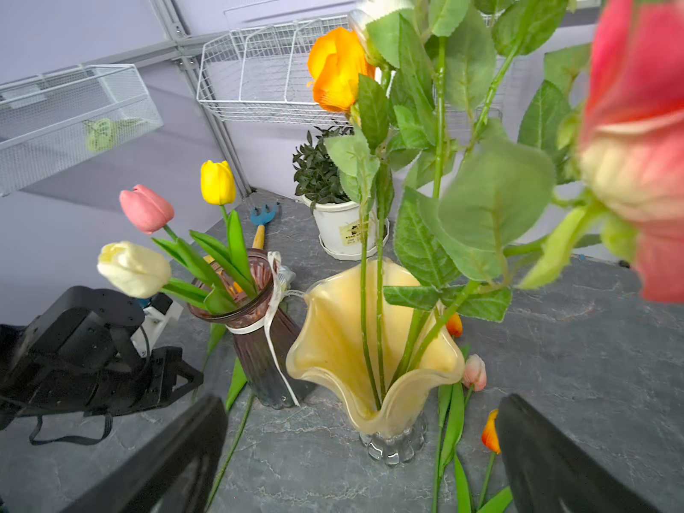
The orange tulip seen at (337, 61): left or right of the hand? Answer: left
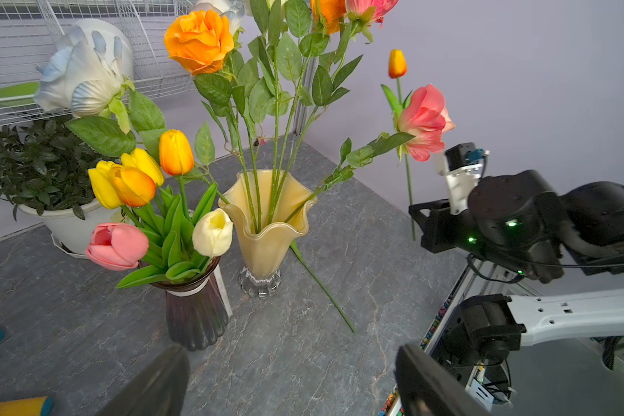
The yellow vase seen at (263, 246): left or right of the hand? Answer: left
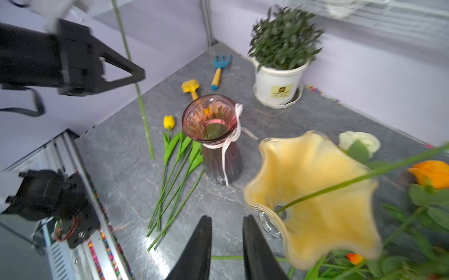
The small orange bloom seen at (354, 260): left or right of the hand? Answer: right
